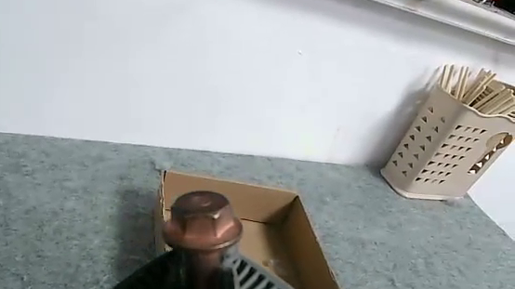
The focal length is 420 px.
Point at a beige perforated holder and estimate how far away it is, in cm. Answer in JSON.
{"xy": [442, 145], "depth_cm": 57.8}
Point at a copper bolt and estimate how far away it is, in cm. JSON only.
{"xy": [201, 225], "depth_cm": 10.0}
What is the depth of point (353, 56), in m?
0.536
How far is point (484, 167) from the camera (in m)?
0.629
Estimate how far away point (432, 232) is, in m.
0.585
